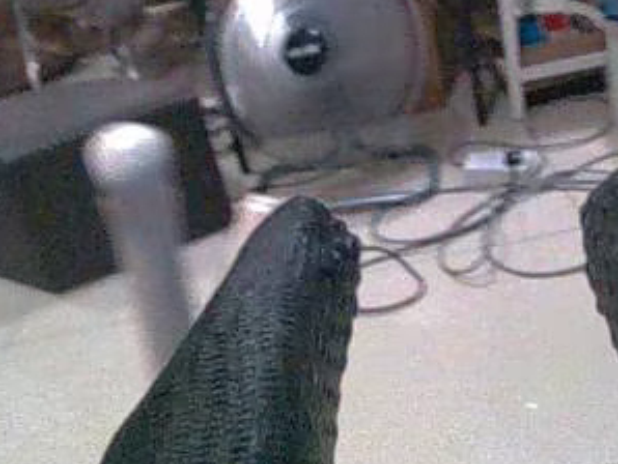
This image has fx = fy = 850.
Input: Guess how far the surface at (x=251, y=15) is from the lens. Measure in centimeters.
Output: 155.7 cm.
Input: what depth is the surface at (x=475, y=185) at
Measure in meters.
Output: 1.586 m.
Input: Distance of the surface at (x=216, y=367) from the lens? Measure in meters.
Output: 0.070 m.
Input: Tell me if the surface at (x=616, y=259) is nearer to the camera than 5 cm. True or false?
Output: False.
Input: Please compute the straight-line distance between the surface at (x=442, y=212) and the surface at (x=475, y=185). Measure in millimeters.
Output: 102 mm.
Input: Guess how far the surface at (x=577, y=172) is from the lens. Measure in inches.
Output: 60.9 in.
